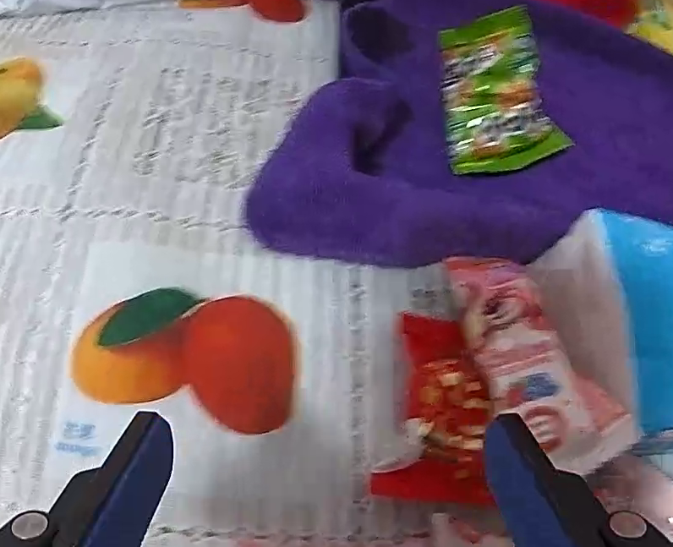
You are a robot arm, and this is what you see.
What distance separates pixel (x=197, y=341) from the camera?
approximately 181 mm

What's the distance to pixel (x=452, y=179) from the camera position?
approximately 239 mm

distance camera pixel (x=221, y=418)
approximately 169 mm

